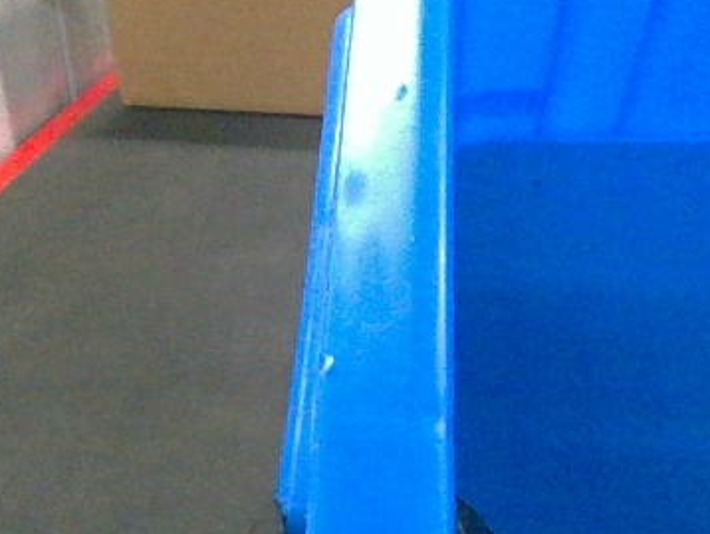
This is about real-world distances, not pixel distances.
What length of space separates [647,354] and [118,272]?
593mm

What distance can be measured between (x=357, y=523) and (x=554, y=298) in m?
0.22

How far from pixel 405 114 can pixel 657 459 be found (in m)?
0.18

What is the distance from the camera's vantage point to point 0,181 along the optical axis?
0.97m

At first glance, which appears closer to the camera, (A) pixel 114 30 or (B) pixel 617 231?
(B) pixel 617 231

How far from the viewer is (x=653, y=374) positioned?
269 millimetres

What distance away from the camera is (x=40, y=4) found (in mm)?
1111

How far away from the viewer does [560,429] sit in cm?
25.9

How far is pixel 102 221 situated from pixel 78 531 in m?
0.46

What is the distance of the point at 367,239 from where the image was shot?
101 mm

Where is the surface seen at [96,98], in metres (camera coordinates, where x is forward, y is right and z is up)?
(1.225, -0.393, 0.256)

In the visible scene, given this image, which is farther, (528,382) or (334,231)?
(528,382)

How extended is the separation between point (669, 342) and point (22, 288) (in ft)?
2.06

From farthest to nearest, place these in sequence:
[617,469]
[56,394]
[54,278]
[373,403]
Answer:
[54,278] → [56,394] → [617,469] → [373,403]

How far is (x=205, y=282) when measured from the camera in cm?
75.0

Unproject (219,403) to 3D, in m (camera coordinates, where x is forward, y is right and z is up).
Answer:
(0.587, -0.101, -0.102)

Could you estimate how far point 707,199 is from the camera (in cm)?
30.3

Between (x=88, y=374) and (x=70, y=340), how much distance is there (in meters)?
0.06

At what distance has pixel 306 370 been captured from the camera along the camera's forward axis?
0.09 m

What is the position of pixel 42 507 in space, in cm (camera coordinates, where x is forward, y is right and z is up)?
(49.0, -20.1, -15.4)

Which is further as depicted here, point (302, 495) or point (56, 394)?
point (56, 394)

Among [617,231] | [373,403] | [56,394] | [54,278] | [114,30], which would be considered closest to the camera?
[373,403]

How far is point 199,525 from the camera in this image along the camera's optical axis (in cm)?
47.8
